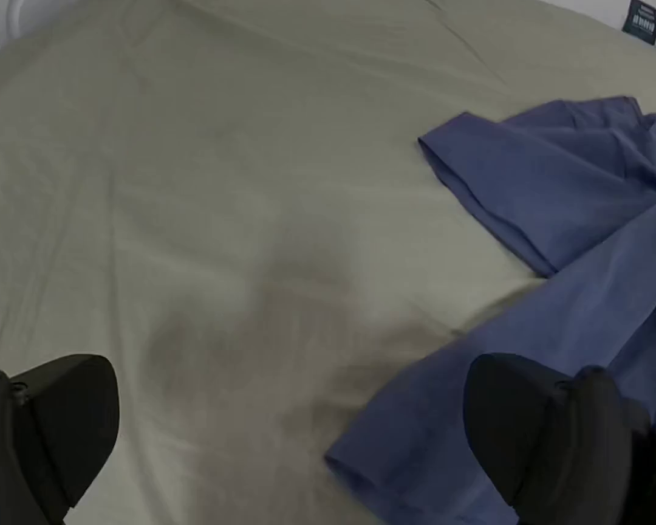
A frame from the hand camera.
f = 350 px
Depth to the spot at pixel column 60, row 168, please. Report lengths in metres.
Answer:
Maybe 0.216 metres.
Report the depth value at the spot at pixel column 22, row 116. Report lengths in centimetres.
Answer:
Around 25.3 centimetres.
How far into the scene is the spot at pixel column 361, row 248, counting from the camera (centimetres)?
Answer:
19.4 centimetres, roughly.
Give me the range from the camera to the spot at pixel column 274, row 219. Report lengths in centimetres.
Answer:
The spot at pixel column 274, row 219 sits about 20.1 centimetres away.
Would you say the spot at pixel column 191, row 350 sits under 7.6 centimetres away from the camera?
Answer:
no
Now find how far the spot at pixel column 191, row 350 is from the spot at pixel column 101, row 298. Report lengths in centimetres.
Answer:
Somewhere around 6.4 centimetres.
